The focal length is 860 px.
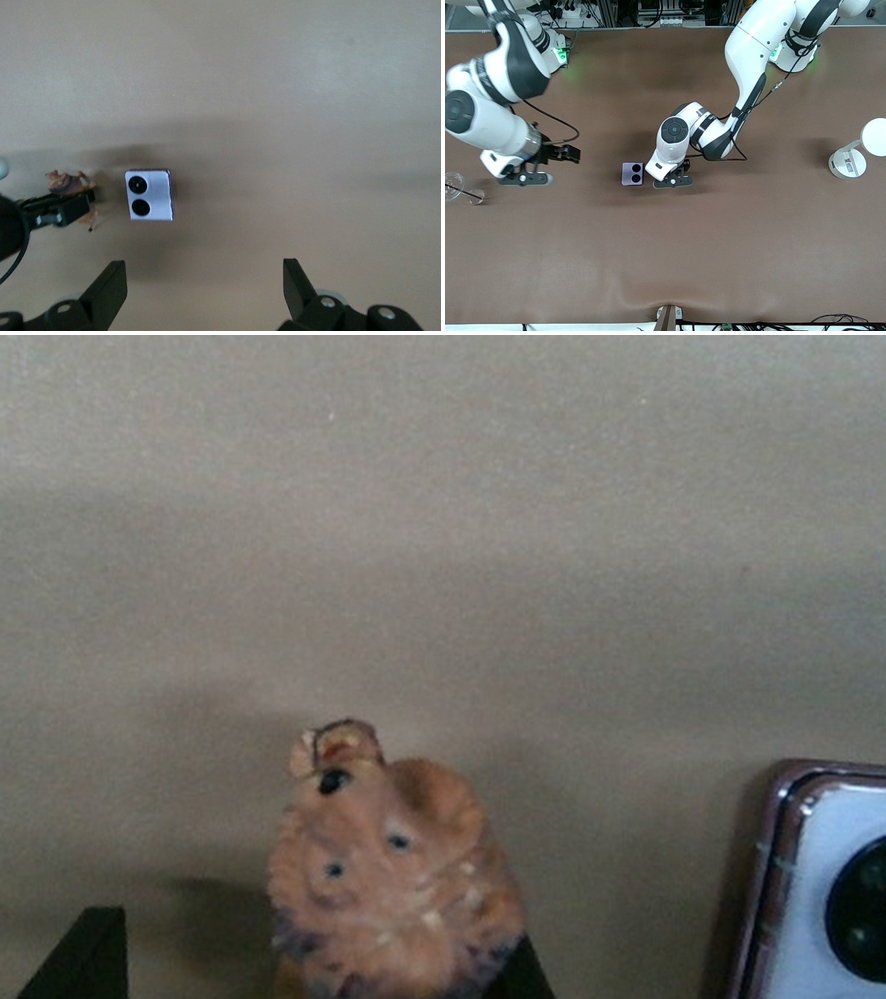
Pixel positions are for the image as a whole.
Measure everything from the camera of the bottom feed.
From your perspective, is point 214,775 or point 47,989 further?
point 214,775

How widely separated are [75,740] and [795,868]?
134mm

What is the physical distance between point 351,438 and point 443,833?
0.250 ft

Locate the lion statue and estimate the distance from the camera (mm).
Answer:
(396, 895), 104 mm

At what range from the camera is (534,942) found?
0.176 metres

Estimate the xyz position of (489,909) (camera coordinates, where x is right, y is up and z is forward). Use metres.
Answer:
(0.006, -0.030, 0.108)

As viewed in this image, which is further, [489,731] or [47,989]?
[489,731]

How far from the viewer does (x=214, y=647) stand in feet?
0.506

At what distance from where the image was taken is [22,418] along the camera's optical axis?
5.57 inches

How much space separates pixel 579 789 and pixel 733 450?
2.75 inches

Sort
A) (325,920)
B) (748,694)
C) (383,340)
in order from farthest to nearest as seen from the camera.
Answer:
(748,694) > (383,340) > (325,920)

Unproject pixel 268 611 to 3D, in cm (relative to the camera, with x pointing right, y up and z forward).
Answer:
(-3.2, 1.0, 15.5)

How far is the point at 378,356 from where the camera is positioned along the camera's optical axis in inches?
5.88

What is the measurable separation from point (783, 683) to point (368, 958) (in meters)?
0.109

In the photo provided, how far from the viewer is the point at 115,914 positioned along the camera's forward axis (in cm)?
15.0

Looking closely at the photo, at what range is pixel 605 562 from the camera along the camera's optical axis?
0.163m

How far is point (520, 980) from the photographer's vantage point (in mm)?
135

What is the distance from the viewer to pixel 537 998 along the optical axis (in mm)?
130
